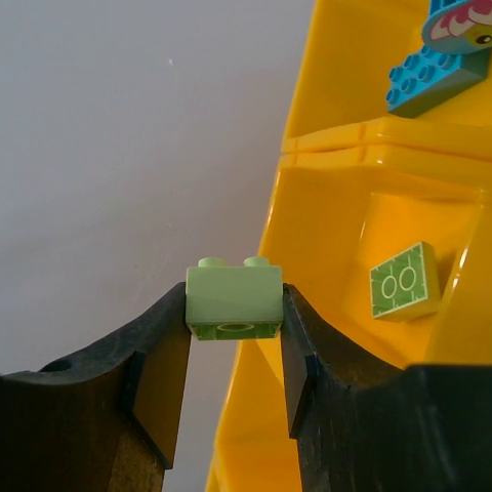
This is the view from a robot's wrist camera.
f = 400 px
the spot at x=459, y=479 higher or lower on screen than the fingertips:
lower
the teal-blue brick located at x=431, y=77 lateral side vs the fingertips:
right
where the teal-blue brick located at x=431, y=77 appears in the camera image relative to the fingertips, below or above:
above
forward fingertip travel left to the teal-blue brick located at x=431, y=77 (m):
0.140
